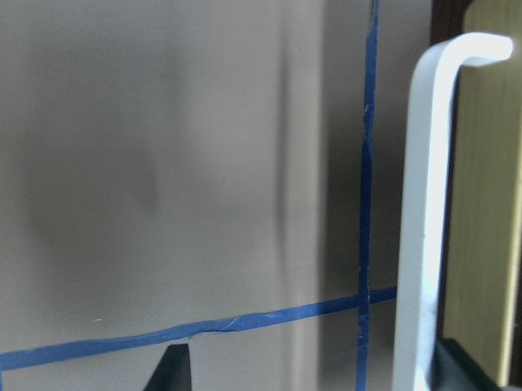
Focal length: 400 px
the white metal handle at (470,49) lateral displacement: right by 5.1 cm
